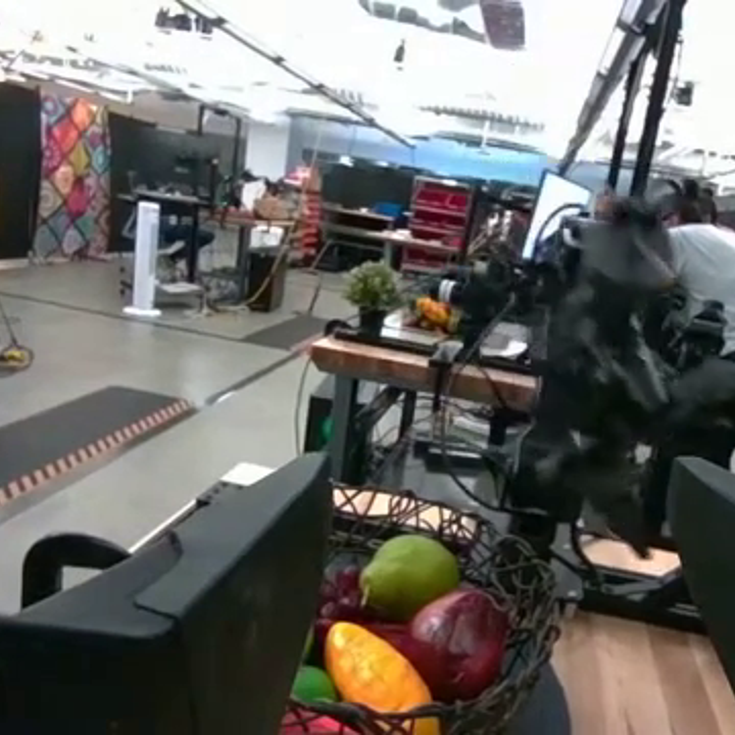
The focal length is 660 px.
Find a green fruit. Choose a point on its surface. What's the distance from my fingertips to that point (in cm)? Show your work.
Where the fingertips would meet: pixel (514, 488), depth ≈ 11.0 cm
Green fruit: pixel (411, 572), depth ≈ 54.9 cm
Ahead = object depth - fingertip depth = 54.9 - 11.0 = 43.9 cm
Right of the fingertips ≈ -4.5 cm
Down from the fingertips ≈ 14.7 cm
Total distance = sqrt(ahead^2 + right^2 + down^2) = sqrt(43.9^2 + (-4.5)^2 + 14.7^2) = 46.5 cm
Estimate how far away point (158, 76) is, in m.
5.497
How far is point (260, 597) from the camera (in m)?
0.075
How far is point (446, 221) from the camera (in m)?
5.472
